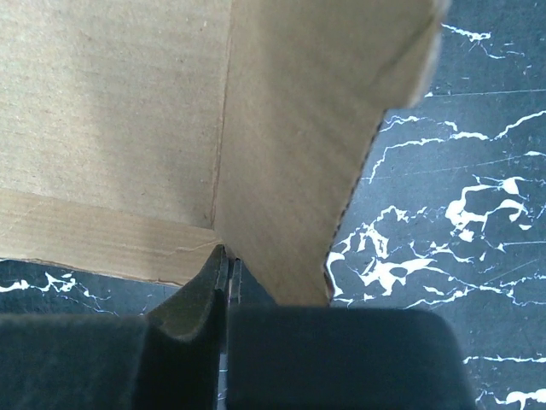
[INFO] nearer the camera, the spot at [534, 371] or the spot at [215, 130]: The spot at [215, 130]
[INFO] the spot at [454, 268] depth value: 0.212 metres
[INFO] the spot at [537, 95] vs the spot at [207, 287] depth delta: 0.102 metres
